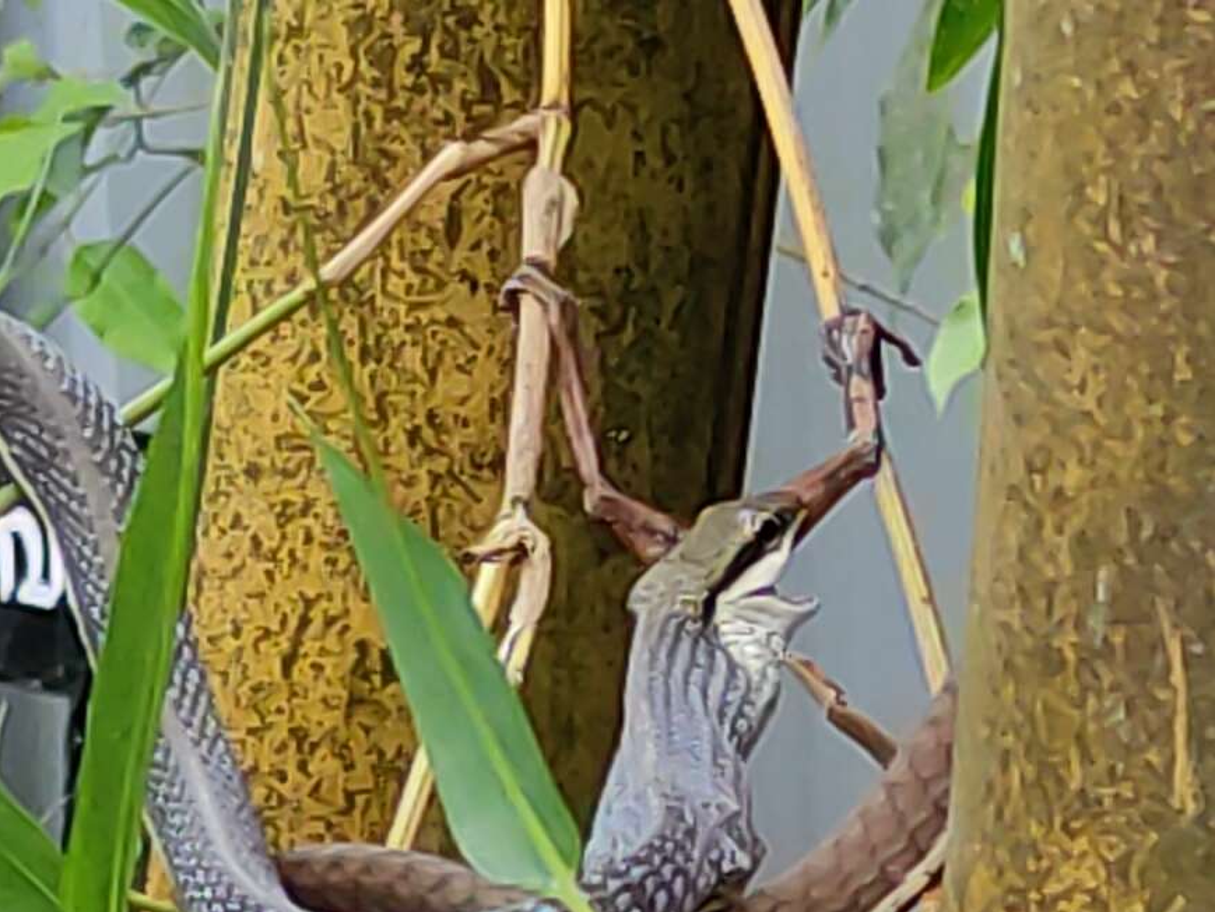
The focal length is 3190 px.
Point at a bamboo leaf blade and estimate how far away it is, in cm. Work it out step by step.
Position in the image: (457, 694)
Edges: (320, 439), (545, 886)
Size in pixels = √((545 − 320)² + (886 − 439)²) = 500 px
Real size ≈ 9.1 cm
Depth = focal length × real size / size in pixels = 3190 × 9.1 / 500 = 58.1 cm
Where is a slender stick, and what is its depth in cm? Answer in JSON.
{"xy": [481, 590], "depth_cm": 68.7}
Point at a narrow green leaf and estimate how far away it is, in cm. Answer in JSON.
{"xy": [144, 609], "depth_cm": 57.6}
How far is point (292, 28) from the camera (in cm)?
78.0
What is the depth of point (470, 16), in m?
0.766
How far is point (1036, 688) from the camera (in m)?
0.543
